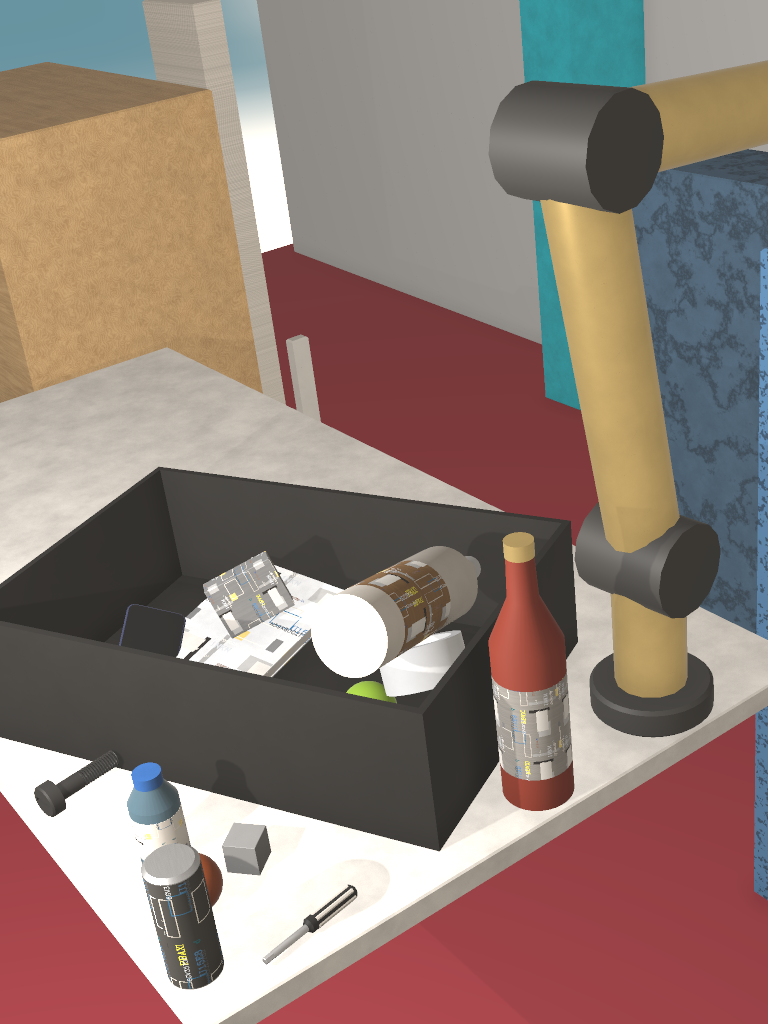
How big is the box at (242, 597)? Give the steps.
Actual size ~ 8.9 cm
Edges: (216, 612), (280, 577)
Size in pixels = sqrt((280 - 216)**2 + (612 - 577)**2) = 73 px
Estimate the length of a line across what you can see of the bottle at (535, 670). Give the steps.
Actual size ~ 7.4 cm
Edges: (491, 675), (566, 668)
Size in pixels = sqrt((566 - 491)**2 + (675 - 668)**2) = 75 px
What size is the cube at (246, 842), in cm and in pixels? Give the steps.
Actual size ~ 4.9 cm
Edges: (244, 873), (248, 824)
Size in pixels = sqrt((248 - 244)**2 + (873 - 824)**2) = 49 px
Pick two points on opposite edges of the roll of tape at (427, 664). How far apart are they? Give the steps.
Actual size ~ 10.0 cm
Edges: (386, 690), (463, 642)
Size in pixels = sqrt((463 - 386)**2 + (690 - 642)**2) = 91 px
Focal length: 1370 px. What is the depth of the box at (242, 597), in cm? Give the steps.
Depth = focal length * actual size / size in pixels = 1370 * 8.9 / 73 = 167.0 cm
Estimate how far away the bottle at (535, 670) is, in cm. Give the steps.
Depth = focal length * actual size / size in pixels = 1370 * 7.4 / 75 = 135.2 cm
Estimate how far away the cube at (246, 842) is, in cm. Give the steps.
Depth = focal length * actual size / size in pixels = 1370 * 4.9 / 49 = 137.0 cm
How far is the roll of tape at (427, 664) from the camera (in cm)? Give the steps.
Depth = focal length * actual size / size in pixels = 1370 * 10.0 / 91 = 150.5 cm
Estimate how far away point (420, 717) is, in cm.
130.5
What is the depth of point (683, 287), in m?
2.96
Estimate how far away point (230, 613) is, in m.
1.68
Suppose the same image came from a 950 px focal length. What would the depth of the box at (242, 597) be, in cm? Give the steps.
Depth = focal length * actual size / size in pixels = 950 * 8.9 / 73 = 115.8 cm
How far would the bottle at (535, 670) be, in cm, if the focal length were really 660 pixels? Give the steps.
Depth = focal length * actual size / size in pixels = 660 * 7.4 / 75 = 65.1 cm
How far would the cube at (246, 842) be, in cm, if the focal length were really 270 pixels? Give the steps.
Depth = focal length * actual size / size in pixels = 270 * 4.9 / 49 = 27.0 cm
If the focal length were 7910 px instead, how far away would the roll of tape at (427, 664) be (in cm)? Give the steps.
Depth = focal length * actual size / size in pixels = 7910 * 10.0 / 91 = 869.2 cm
